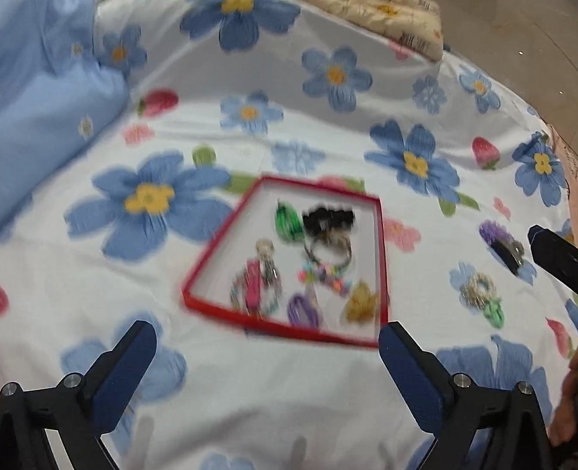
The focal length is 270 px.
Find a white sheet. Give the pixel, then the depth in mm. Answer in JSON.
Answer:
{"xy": [279, 395], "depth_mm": 167}

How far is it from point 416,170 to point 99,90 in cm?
79.3

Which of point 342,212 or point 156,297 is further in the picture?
point 342,212

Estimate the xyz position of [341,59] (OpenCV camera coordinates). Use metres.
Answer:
(0.133, -0.420, 0.531)

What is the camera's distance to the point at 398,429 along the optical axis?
0.166 meters

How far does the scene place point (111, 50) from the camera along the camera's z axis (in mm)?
468

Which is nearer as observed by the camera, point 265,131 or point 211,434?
point 211,434

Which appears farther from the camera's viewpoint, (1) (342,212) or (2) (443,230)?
(2) (443,230)

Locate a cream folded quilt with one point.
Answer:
[371, 10]

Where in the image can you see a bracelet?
(330, 250)

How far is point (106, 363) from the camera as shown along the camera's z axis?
0.217ft

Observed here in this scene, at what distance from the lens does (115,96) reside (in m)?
0.486

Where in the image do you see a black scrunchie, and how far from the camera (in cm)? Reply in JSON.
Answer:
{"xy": [330, 218], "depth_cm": 39.3}

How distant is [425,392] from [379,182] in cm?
49.9

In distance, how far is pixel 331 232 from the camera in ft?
1.184

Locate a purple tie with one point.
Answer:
(304, 309)

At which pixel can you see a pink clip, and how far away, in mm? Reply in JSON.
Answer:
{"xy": [254, 287], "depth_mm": 277}

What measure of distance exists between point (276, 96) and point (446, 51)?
545 mm

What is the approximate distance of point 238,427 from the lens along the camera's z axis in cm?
14.9

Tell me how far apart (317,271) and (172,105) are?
54.4 centimetres

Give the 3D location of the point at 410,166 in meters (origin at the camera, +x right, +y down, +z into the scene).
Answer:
(0.306, -0.172, 0.605)

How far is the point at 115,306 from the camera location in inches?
8.97

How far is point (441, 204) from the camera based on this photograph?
501mm
